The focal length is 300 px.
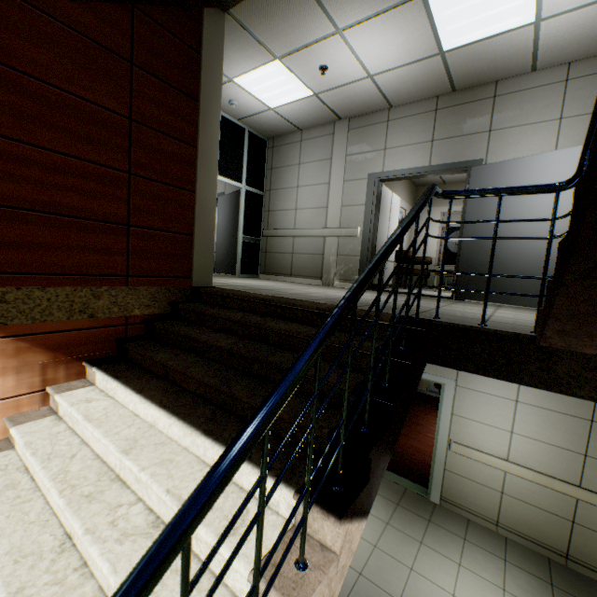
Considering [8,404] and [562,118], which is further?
[562,118]

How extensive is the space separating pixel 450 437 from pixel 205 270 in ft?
15.5

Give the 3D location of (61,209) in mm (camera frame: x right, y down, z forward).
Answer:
(-2002, -751, 2518)

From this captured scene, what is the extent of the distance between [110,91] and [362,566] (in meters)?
6.08

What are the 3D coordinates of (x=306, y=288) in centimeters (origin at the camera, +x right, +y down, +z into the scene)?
(13, -16, 478)

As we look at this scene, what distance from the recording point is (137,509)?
5.29 feet

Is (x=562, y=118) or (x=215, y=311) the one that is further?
(x=562, y=118)

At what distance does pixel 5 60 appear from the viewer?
7.07 feet

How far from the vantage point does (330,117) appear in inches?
229

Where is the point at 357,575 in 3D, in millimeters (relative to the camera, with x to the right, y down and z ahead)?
(755, 3523, 3803)

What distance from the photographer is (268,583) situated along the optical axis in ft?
3.40

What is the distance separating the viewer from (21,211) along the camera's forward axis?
91.5 inches

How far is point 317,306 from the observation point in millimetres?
2551

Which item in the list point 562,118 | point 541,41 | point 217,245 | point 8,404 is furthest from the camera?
point 217,245

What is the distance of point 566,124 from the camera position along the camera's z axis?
13.1 ft

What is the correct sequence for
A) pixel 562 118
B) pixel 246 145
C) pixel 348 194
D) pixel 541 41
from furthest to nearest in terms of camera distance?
pixel 246 145, pixel 348 194, pixel 562 118, pixel 541 41

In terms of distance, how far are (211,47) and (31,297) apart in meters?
3.25

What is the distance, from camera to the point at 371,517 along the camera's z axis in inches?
186

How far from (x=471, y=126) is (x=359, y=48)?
2.10 metres

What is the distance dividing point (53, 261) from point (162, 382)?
1.39 m

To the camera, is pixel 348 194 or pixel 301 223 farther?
pixel 301 223

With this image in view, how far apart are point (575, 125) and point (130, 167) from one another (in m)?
5.51

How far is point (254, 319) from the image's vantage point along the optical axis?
2678 millimetres
